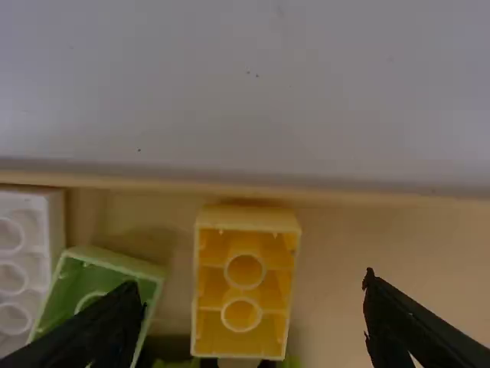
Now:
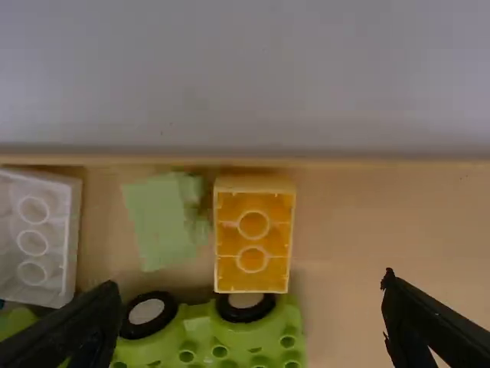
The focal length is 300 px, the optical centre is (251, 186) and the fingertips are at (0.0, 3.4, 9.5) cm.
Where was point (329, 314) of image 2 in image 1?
out of view
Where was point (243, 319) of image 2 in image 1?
out of view
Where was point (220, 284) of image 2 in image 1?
[198, 345]
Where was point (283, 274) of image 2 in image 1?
[279, 336]
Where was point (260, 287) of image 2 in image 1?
[250, 351]
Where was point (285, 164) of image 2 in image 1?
[288, 195]
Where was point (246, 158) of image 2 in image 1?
[240, 186]
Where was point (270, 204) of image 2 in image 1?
[267, 245]
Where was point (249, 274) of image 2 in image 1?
[237, 334]
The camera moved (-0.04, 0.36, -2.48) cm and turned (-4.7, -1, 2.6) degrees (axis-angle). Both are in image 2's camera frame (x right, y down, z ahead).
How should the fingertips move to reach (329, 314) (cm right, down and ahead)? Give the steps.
Match in image 1: out of view, so can't triangulate
Depth by eye ~ 16.6 cm
Right of the camera = (x - centre x) * depth / focal length = (329 - 251) * 16.6 / 300 = 4.3 cm
Down from the camera = (y - centre y) * depth / focal length = (314 - 186) * 16.6 / 300 = 7.1 cm
Offset = (right, down, depth) - fingertips = (4.3, 7.1, 16.6) - (0.0, 3.4, 9.5) = (4.3, 3.7, 7.1) cm
Between the fingers? no
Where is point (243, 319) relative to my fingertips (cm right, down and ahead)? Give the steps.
Match in image 1: out of view, so can't triangulate
Depth by eye ~ 13.6 cm
Right of the camera = (x - centre x) * depth / focal length = (243 - 251) * 13.6 / 300 = -0.4 cm
Down from the camera = (y - centre y) * depth / focal length = (319 - 186) * 13.6 / 300 = 6.0 cm
Offset = (right, down, depth) - fingertips = (-0.4, 6.0, 13.6) - (0.0, 3.4, 9.5) = (-0.4, 2.6, 4.1) cm
Between the fingers? no
